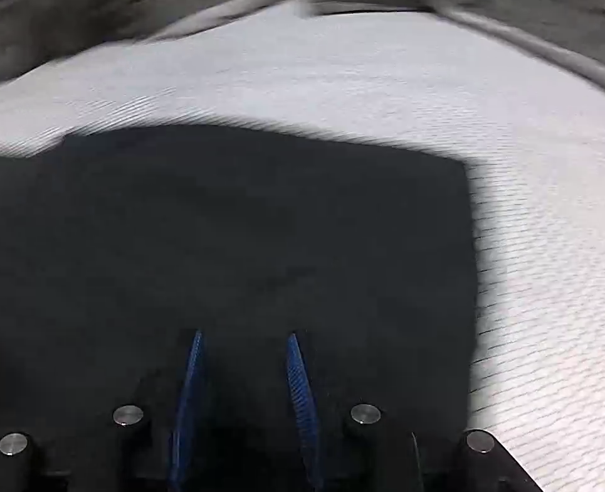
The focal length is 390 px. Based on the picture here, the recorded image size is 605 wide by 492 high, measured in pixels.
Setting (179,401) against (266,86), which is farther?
(266,86)

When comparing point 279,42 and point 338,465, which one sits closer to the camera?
point 338,465

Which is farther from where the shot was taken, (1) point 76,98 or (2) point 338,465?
(1) point 76,98

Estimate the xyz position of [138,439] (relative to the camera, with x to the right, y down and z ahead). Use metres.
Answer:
(-0.033, 0.041, 0.068)

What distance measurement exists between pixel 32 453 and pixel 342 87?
0.363 metres

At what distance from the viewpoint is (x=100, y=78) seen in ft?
1.432

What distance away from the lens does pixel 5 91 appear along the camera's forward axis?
476 mm

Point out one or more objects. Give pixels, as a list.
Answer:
- white sheet [570, 286]

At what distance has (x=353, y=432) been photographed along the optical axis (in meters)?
0.077

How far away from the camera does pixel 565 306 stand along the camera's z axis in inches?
6.73

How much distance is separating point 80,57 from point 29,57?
12.9 cm

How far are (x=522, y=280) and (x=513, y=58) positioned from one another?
1.089 ft

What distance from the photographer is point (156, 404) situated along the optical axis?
8.0 cm

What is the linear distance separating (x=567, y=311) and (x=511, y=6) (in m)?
0.452

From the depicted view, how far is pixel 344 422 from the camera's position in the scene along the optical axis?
8.1cm

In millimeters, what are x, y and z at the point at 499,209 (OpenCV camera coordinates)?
(124, -22, 220)

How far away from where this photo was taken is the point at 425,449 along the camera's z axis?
0.243 ft

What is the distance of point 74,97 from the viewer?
0.412 meters
